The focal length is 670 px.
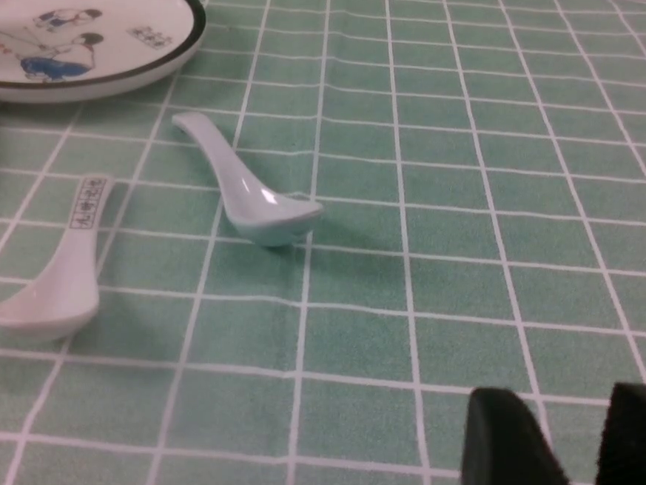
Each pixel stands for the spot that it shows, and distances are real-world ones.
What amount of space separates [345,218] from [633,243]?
0.492 ft

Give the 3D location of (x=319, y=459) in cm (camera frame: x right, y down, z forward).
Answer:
(-0.1, 8.0, 24.4)

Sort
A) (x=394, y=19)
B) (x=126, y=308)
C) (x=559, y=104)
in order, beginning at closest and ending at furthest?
(x=126, y=308)
(x=559, y=104)
(x=394, y=19)

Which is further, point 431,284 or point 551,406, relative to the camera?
point 431,284

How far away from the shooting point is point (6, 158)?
1.204ft

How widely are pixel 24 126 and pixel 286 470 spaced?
0.869 ft

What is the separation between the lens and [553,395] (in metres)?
0.274

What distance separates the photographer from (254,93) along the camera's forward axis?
438mm

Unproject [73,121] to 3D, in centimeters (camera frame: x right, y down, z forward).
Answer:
(-14.7, -7.1, 39.8)

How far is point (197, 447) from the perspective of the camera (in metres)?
0.244

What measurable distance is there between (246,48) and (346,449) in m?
0.325

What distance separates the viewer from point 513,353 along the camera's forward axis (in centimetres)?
29.0

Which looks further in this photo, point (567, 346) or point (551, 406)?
point (567, 346)

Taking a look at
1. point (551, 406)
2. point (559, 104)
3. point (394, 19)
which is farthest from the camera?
point (394, 19)

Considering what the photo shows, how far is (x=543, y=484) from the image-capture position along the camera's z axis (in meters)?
0.079

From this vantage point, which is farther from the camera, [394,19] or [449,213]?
[394,19]

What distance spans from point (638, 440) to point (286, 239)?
0.232 metres

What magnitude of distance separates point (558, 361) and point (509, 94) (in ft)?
0.759

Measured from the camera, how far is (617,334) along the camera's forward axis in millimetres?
303

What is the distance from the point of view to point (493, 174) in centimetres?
38.9

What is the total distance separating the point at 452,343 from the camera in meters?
0.292

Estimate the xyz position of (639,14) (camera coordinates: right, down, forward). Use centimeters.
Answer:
(26.6, -19.1, 57.4)

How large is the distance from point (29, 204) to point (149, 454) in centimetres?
16.1
